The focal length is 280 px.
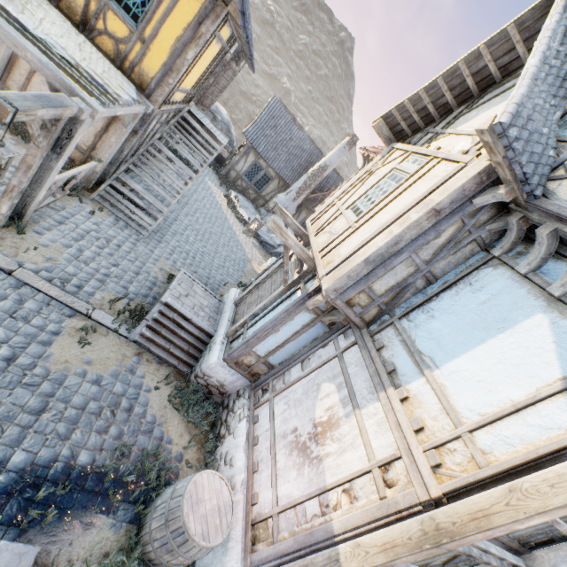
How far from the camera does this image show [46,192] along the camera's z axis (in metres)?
6.42

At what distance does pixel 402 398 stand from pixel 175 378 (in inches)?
190

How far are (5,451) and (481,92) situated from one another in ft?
33.8

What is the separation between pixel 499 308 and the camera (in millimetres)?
3820

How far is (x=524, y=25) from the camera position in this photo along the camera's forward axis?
16.6ft

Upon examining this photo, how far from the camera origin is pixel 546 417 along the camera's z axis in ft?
9.39

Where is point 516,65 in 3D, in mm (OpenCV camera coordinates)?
(4513, -4222, 5480)

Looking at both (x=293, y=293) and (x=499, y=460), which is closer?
(x=499, y=460)

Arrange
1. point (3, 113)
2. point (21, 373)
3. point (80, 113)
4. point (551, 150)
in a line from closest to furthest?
1. point (3, 113)
2. point (551, 150)
3. point (21, 373)
4. point (80, 113)

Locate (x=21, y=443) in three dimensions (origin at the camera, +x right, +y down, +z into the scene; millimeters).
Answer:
(-3589, 2192, 3887)

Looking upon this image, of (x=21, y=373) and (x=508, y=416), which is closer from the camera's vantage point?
(x=508, y=416)

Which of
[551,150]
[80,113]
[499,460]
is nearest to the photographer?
[499,460]

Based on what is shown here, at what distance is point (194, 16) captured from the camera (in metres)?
6.65

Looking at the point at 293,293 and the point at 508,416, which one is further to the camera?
the point at 293,293

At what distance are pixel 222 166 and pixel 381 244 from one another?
62.1 feet

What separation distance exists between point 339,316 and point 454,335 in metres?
1.95

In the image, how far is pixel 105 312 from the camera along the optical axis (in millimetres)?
6137

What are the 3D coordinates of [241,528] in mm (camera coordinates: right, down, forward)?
(-656, 3821, 4422)

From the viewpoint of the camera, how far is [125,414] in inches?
202

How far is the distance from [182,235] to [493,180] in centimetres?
945

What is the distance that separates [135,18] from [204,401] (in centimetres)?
904

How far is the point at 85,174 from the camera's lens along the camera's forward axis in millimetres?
7773

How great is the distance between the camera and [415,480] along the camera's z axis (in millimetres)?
3275
